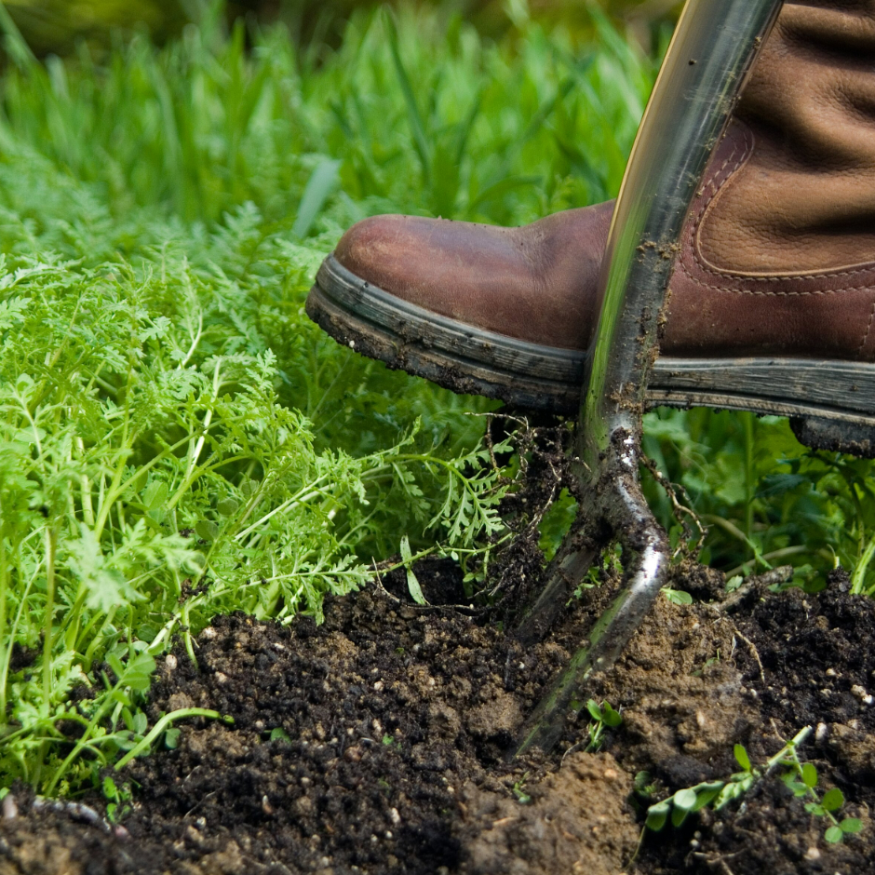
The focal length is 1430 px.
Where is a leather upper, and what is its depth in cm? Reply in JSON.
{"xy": [491, 271], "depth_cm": 63.5}
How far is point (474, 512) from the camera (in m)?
0.587
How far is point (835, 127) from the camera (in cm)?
61.5
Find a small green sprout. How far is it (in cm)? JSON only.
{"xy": [747, 780], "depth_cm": 50.3}
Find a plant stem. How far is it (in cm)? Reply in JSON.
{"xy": [49, 613], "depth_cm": 50.1}
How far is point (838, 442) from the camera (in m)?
0.632
